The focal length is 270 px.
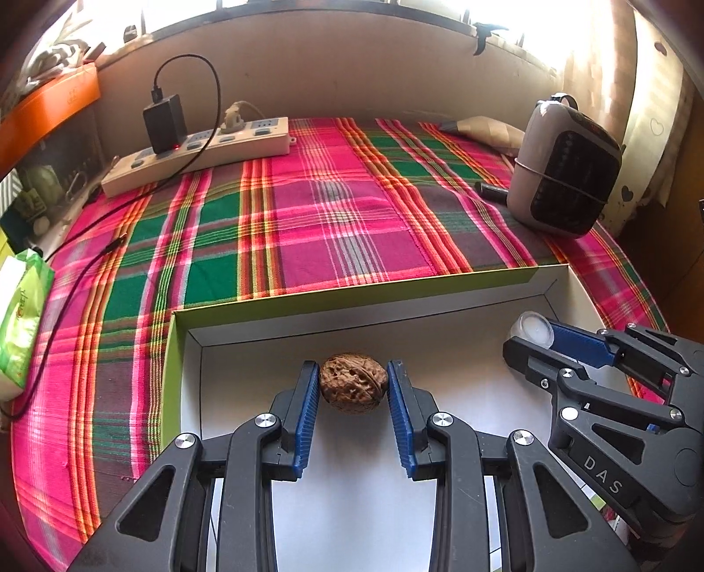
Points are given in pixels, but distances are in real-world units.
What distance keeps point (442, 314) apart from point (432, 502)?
0.342 ft

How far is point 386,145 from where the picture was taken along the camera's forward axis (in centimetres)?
29.9

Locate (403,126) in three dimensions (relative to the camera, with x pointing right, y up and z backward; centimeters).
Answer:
(8.2, 27.2, -35.9)

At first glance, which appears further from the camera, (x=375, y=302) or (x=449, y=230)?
(x=449, y=230)

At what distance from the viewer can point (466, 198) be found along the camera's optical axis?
0.760 feet

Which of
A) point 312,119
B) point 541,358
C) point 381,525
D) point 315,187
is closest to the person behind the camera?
point 381,525

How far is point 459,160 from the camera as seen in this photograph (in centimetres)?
29.9

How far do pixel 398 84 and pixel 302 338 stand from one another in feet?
1.47

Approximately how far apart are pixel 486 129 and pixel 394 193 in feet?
0.88

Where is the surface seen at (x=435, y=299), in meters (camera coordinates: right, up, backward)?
(0.045, 0.000, -0.139)

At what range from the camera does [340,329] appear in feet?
0.47

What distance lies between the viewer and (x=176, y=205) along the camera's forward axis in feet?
0.68

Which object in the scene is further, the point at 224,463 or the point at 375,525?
the point at 375,525

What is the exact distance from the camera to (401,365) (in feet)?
0.37

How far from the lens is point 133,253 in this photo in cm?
17.0

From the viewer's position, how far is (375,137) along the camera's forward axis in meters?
0.31

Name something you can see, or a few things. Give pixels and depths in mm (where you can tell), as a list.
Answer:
- green tissue pack (19, 317)
- power strip (246, 145): 243 mm
- brown walnut (353, 382): 104 mm
- white box (307, 323): 131 mm
- jar (533, 329): 132 mm

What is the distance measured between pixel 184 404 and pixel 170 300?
0.08 meters
